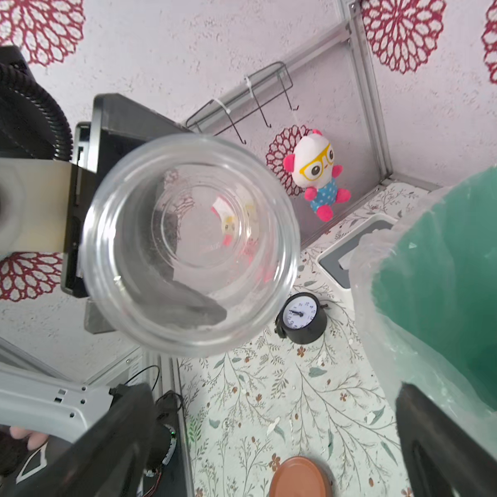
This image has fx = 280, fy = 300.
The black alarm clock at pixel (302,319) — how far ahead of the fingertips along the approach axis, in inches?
13.8 inches
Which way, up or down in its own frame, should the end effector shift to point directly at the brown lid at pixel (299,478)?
down
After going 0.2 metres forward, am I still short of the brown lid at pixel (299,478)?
no
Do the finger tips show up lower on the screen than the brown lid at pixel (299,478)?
no
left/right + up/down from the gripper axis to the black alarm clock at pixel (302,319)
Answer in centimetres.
4.7 centimetres to the right; 26.9 centimetres down
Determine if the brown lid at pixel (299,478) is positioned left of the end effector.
no
